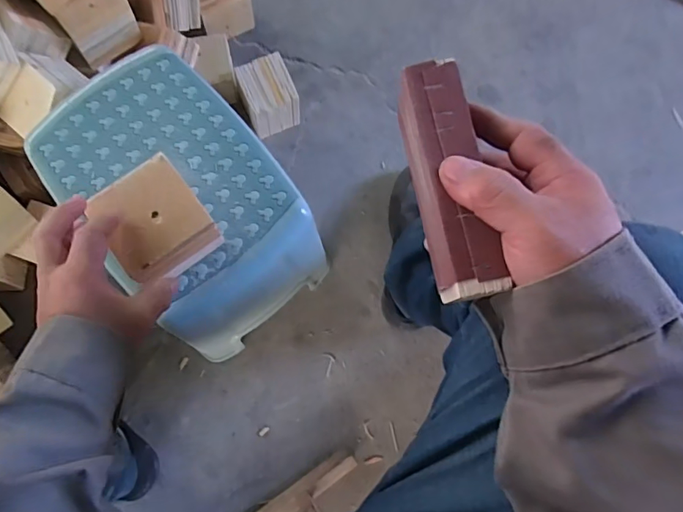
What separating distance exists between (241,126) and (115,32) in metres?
0.323

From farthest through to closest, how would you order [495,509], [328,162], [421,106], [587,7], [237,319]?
[587,7]
[328,162]
[237,319]
[495,509]
[421,106]

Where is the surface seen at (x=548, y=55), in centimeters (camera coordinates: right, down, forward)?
(38.9, -38.1, 94.7)

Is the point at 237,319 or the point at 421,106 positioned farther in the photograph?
the point at 237,319

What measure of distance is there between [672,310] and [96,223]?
399mm

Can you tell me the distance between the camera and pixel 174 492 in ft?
2.432

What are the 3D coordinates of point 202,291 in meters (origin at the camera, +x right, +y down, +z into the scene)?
(-0.151, 0.038, 0.510)

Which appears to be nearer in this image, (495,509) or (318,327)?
(495,509)

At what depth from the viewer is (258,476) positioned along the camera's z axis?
0.755m

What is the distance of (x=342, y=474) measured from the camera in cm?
75.0

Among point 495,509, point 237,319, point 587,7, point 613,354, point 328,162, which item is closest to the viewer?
point 613,354

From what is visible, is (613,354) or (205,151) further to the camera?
(205,151)

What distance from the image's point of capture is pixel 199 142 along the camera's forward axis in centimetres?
54.5

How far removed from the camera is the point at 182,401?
2.516 ft

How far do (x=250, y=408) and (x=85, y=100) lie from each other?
51.0cm

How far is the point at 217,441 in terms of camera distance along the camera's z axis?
2.484 ft

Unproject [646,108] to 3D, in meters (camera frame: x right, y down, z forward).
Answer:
(0.564, -0.275, 0.945)

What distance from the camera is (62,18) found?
2.098ft

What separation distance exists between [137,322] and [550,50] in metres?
0.911

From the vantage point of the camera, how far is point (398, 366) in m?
0.801

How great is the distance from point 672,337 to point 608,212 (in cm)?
7.1

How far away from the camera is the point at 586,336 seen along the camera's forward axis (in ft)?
0.874

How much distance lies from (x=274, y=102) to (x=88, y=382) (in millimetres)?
579
